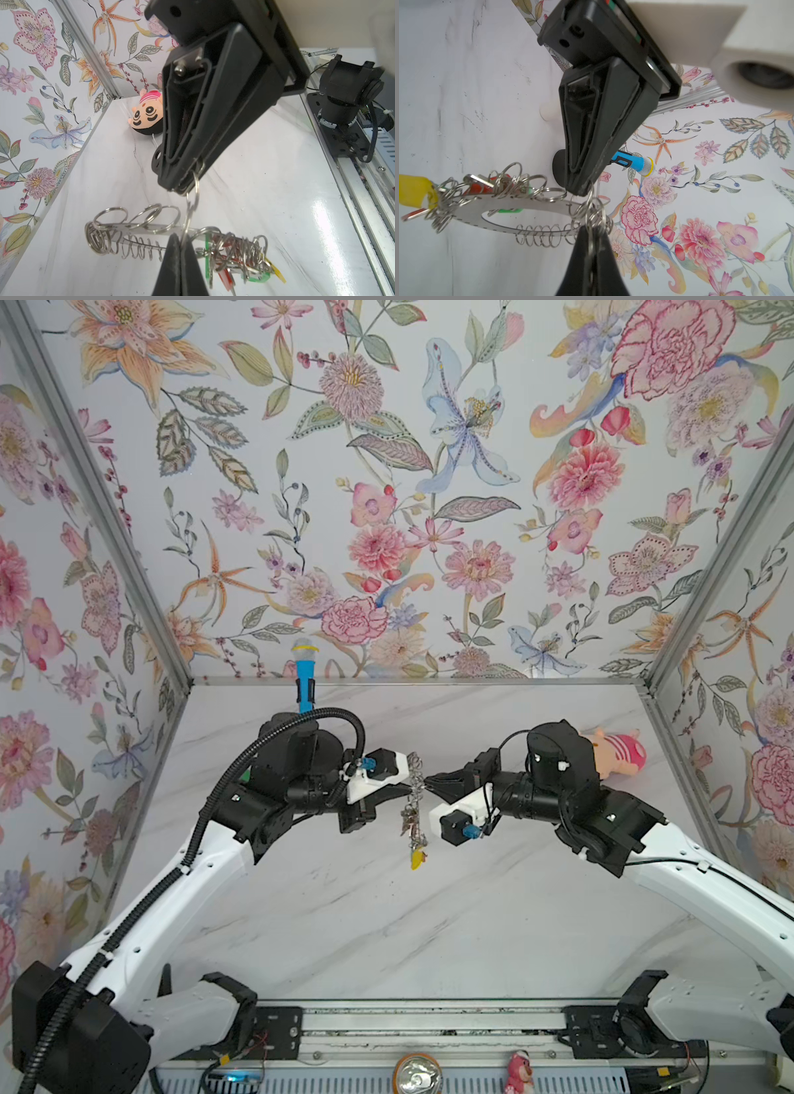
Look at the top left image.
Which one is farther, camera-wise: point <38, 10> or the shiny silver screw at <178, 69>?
point <38, 10>
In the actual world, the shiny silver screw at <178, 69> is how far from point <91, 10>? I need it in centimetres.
72.4 centimetres
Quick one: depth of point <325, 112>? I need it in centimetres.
43.9 centimetres
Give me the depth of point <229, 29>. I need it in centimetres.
8.1 centimetres
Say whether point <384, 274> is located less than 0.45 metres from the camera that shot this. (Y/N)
Y
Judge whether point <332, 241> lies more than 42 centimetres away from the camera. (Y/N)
N
